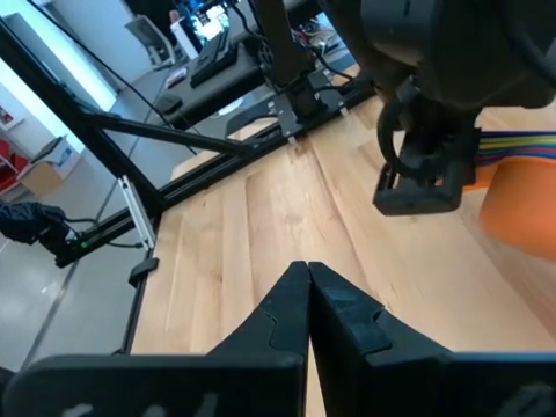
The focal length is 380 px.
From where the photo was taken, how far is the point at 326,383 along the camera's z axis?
84mm

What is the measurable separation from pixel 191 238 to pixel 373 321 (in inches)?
23.53

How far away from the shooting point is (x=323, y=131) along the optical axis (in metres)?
0.68

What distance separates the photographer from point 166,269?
613mm

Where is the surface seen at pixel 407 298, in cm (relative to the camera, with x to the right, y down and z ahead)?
(12.4, 8.6, 36.2)

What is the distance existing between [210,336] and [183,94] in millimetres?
861

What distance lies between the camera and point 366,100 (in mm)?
688

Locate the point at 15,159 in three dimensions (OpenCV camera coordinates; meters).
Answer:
(-3.142, -0.590, 4.458)

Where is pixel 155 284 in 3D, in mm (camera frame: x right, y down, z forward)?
(-194, 120, 595)

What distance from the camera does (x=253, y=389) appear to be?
0.117ft

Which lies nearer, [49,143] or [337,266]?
[337,266]

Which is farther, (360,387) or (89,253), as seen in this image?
(89,253)

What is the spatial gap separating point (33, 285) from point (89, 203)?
0.83 meters

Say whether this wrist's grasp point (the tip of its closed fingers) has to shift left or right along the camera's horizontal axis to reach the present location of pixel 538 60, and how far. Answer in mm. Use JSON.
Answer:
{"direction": "right", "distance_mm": 102}

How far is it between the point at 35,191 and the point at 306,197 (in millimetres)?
4645

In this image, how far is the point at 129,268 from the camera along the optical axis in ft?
2.34

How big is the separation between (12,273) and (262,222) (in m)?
3.75

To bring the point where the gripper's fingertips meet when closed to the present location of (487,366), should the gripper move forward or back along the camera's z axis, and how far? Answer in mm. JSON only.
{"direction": "back", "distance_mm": 73}

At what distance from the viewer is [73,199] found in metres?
3.70

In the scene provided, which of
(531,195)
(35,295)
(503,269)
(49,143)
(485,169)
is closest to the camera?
(531,195)

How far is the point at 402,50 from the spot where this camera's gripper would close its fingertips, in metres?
0.12

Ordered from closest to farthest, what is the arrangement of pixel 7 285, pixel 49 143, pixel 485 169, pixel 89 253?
pixel 485 169, pixel 89 253, pixel 7 285, pixel 49 143

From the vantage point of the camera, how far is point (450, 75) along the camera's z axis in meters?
0.17

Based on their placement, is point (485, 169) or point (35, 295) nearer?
point (485, 169)

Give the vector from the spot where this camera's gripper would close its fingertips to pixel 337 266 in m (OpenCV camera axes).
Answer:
(0.059, 0.048, 0.324)

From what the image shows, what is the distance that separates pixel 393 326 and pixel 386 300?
32.2 centimetres

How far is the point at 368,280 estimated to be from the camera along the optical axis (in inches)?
15.70
